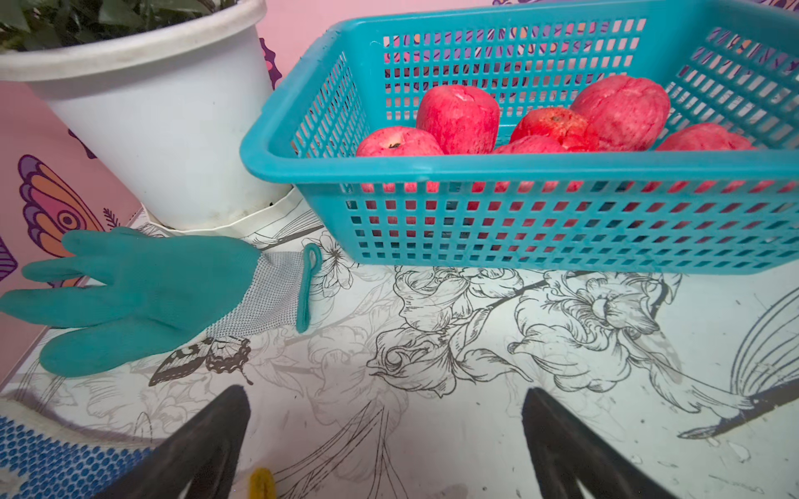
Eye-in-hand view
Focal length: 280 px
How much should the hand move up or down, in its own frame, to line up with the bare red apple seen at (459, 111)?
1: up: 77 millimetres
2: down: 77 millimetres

1

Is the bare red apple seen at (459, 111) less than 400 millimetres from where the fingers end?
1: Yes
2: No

1

